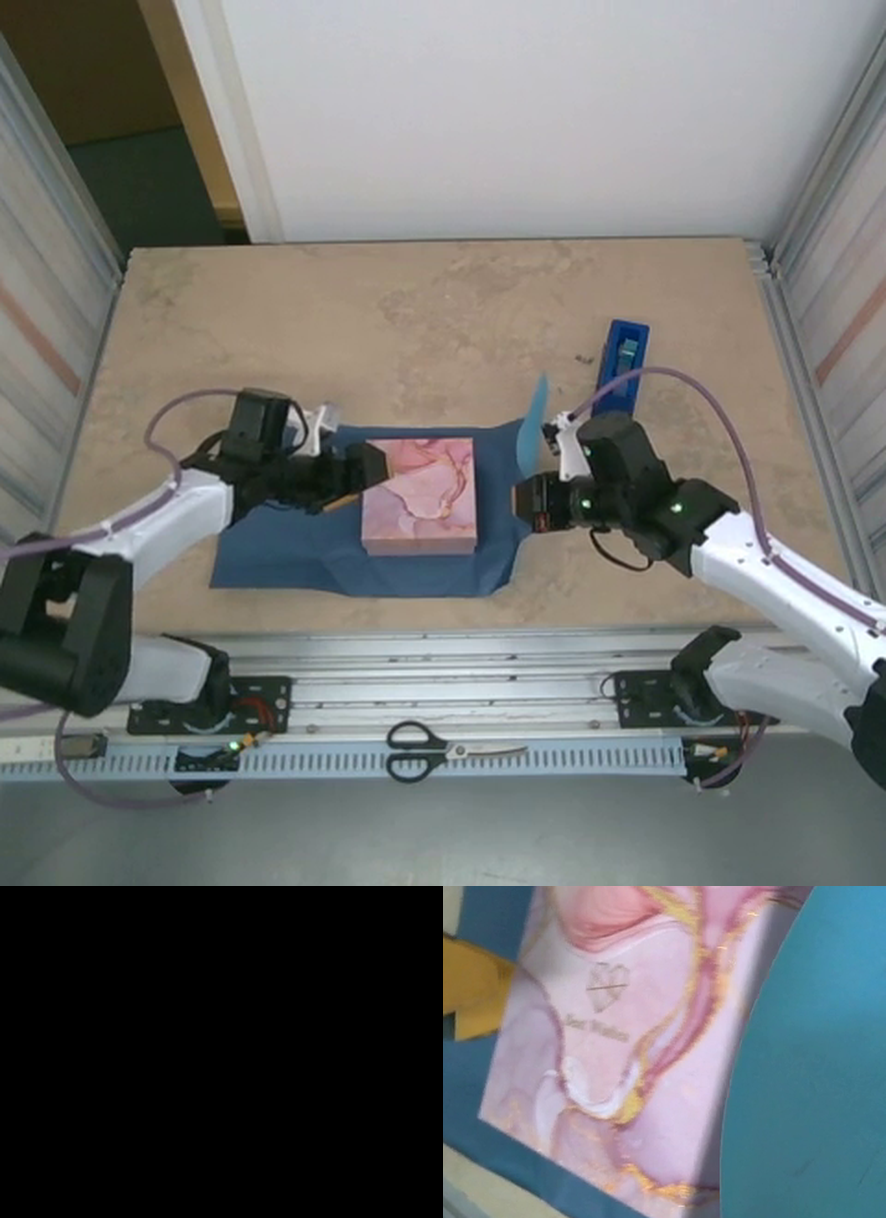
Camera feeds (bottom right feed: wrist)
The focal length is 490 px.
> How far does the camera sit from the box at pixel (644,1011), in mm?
That's 197 millimetres.
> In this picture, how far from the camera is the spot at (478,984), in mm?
214 millimetres, roughly.
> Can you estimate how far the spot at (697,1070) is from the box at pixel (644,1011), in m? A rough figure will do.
Close to 0.04 metres.
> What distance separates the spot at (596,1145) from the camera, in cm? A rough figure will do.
The spot at (596,1145) sits about 20 centimetres away.
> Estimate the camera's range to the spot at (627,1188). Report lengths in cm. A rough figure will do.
18 centimetres.
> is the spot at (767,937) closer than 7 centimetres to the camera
no
